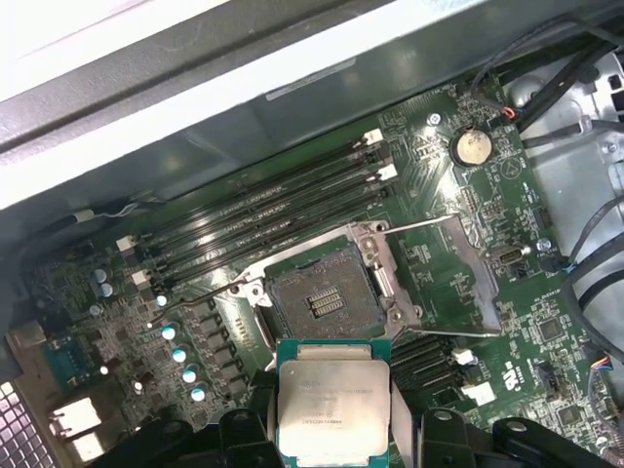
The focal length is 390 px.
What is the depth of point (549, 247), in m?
0.233
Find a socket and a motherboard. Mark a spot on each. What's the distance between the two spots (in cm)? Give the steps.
Socket: at (322, 301), depth ≈ 23.4 cm
Motherboard: at (546, 331), depth ≈ 24.1 cm
Gap across the image ≈ 14.3 cm
Depth gap = 24.1 − 23.4 = 0.7 cm
Straight-line distance = √(gap across the image² + depth gap²) = √(14.3² + 0.7²) = 14.3 cm
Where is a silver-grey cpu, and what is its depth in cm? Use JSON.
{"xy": [330, 400], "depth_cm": 14.4}
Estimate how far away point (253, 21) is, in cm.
7.5
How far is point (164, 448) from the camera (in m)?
0.094
